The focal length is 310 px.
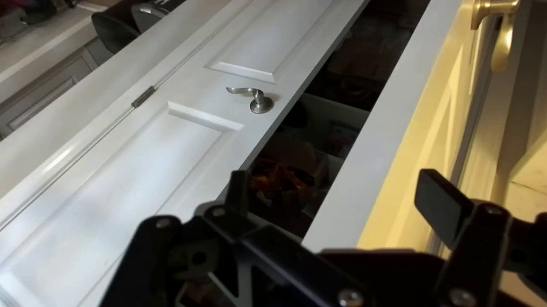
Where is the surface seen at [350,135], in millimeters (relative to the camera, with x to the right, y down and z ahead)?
(384, -91, 1561)

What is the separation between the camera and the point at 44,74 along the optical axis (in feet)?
8.135

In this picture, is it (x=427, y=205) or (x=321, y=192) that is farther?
(x=321, y=192)

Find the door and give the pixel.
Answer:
(427,162)

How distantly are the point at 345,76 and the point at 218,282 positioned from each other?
4.987 feet

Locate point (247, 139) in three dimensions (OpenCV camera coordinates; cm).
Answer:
(-7.1, -3.8, 85.1)

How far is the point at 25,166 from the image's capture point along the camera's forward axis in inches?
35.74

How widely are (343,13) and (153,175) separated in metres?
0.940

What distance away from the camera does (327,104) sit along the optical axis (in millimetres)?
1518

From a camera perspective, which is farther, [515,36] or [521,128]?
[515,36]

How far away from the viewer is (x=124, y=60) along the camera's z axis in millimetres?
1193

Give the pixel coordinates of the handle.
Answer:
(502,38)

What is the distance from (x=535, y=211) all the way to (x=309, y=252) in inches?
30.74

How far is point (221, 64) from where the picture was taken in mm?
1112

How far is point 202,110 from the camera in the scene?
0.961 meters

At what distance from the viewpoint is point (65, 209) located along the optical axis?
79.2 cm

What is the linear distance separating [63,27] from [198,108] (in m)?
2.461

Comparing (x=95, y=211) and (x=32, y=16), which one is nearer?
(x=95, y=211)

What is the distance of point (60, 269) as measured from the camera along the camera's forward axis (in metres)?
0.687
